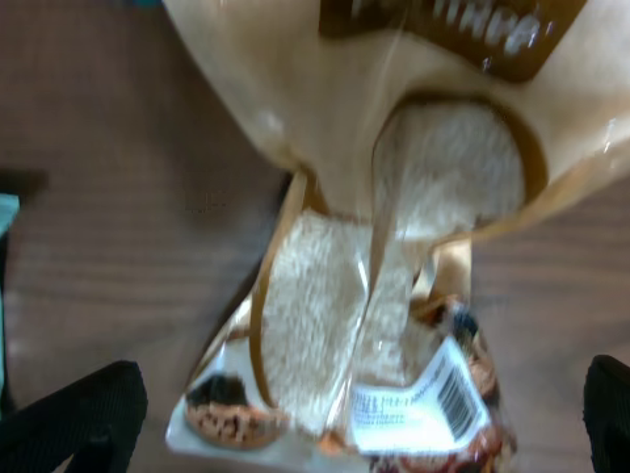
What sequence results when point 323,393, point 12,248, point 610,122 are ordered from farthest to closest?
point 12,248 → point 323,393 → point 610,122

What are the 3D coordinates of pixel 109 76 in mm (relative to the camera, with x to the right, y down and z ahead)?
(-70, -55, 151)

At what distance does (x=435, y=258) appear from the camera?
138mm

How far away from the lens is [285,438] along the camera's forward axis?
0.540 feet

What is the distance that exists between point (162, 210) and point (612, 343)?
0.19 metres

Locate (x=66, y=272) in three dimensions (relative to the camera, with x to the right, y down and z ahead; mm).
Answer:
(-96, 14, 170)

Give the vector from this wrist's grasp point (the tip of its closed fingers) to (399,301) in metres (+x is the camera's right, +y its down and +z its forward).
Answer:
(0.020, -0.014, 0.035)

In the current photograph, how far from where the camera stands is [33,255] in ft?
0.56

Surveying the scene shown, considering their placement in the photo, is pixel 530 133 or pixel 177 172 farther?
pixel 177 172

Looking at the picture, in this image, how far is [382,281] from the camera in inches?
5.08

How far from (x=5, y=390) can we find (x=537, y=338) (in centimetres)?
22.3

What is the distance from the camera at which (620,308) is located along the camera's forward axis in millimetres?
166

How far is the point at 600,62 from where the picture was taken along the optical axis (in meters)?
0.11

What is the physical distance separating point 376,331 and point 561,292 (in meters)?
0.09

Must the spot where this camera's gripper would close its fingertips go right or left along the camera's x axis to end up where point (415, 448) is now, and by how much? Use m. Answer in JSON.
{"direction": "right", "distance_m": 0.029}

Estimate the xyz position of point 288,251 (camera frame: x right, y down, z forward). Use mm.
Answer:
(-9, 5, 150)

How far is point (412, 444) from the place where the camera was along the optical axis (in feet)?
0.47

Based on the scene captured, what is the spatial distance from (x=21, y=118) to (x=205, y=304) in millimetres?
92

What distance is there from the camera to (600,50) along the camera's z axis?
0.345ft

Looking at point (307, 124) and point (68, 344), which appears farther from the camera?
point (68, 344)

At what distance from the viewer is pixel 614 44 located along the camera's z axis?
0.10 meters

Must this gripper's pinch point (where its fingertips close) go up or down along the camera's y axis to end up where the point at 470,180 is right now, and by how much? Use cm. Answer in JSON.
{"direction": "up", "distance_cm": 5.0}

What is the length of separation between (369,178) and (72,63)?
0.363ft

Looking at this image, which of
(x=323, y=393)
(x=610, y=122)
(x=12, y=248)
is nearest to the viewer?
(x=610, y=122)

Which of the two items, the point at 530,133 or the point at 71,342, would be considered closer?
the point at 530,133

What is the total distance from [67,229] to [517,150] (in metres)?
0.16

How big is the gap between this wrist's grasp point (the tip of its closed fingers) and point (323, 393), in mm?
55
